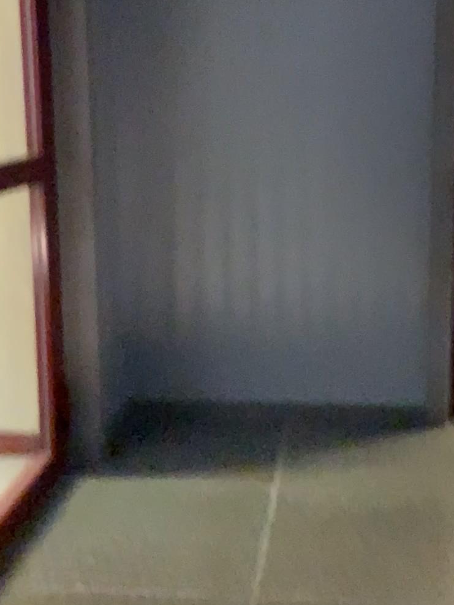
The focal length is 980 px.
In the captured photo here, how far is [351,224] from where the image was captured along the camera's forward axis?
12.1 feet

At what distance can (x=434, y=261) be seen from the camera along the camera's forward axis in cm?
370

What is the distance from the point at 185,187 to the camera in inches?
148

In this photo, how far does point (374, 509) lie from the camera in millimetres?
3054

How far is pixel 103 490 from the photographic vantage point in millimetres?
3201

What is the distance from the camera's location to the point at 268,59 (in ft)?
11.8

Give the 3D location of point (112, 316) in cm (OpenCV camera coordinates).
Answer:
(-46, 5, 394)

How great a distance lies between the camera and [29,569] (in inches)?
107

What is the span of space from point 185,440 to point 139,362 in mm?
457

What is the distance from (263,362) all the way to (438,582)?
4.64 ft

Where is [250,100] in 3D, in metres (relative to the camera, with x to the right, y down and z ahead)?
(0.09, -0.76, 3.65)

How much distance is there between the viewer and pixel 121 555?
2.79 metres

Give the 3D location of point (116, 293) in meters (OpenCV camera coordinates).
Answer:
(-0.43, -0.04, 3.91)

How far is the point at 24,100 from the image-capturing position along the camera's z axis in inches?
126

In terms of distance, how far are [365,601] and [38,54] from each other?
6.35 feet
